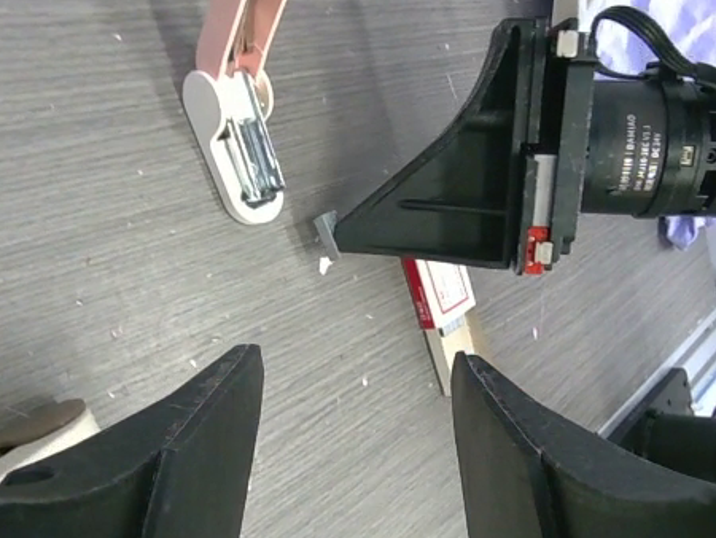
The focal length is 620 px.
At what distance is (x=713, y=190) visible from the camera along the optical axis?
247 millimetres

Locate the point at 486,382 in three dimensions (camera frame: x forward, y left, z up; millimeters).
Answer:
(116, -24, -21)

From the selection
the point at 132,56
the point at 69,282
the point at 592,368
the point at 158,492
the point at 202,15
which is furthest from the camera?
the point at 592,368

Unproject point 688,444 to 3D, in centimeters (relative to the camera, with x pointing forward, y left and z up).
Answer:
(45.8, -24.7, -13.2)

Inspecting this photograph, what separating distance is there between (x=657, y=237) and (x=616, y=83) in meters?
0.370

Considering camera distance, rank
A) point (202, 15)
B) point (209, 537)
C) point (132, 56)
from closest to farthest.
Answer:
point (209, 537) < point (132, 56) < point (202, 15)

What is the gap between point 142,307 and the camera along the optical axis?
24.0 centimetres

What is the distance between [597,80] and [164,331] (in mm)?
199

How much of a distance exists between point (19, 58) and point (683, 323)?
59.0cm

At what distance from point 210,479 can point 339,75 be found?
0.261 meters

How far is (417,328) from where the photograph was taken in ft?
1.127

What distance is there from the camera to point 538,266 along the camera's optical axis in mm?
252

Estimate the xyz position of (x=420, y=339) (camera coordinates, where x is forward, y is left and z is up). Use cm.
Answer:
(34.5, -3.5, -3.9)

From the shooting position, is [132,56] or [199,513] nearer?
[199,513]

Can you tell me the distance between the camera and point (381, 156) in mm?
337

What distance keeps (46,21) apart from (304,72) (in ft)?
0.386

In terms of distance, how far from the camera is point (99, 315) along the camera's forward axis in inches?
9.02

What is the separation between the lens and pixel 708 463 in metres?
0.441

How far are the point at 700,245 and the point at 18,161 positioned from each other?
0.642 m

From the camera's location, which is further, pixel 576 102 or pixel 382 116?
pixel 382 116

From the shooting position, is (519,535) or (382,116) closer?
(519,535)

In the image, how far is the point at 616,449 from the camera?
0.086 m

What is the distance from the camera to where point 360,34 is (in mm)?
335
